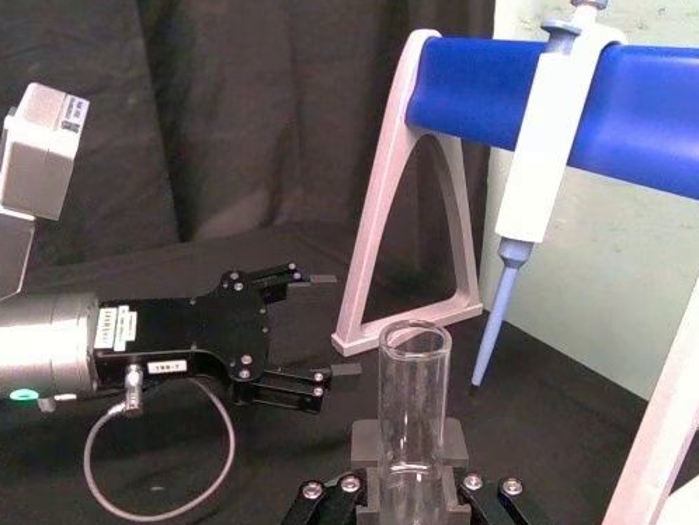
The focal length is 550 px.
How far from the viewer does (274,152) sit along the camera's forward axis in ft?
2.49

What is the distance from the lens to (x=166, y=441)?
1.322 feet

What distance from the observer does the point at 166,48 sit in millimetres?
649

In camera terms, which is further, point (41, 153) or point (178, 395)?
point (178, 395)

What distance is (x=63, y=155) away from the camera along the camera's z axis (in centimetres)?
21.9

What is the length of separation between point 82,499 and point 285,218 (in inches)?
19.84

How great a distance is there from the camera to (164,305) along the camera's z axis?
336 mm

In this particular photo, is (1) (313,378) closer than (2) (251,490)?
Yes

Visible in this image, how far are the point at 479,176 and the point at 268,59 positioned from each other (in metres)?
0.37

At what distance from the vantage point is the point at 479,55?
37.9 cm

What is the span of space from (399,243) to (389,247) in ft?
0.07

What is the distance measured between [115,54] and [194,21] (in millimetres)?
99

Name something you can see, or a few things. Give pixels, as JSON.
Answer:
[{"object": "tube", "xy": [410, 397]}]

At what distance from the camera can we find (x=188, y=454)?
393 mm

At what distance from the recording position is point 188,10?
0.65 m

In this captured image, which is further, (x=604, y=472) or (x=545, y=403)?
(x=545, y=403)

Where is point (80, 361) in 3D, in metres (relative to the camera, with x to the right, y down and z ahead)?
(-0.144, 0.053, 0.298)

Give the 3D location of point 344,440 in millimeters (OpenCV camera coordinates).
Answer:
(-3, 133, 411)
